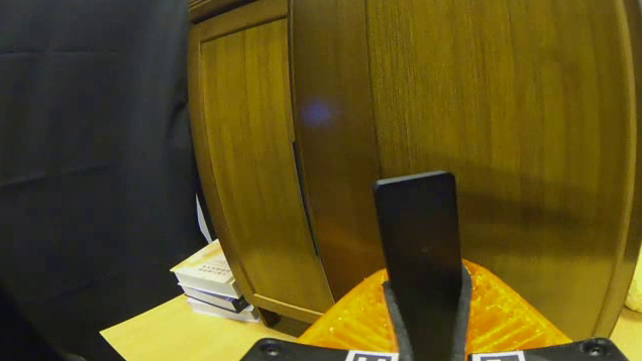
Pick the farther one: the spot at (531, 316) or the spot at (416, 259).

spot at (416, 259)

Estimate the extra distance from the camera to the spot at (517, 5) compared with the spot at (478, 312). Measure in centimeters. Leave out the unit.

3.8

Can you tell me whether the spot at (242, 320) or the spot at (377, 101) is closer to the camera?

spot at (377, 101)

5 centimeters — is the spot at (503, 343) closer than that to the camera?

no

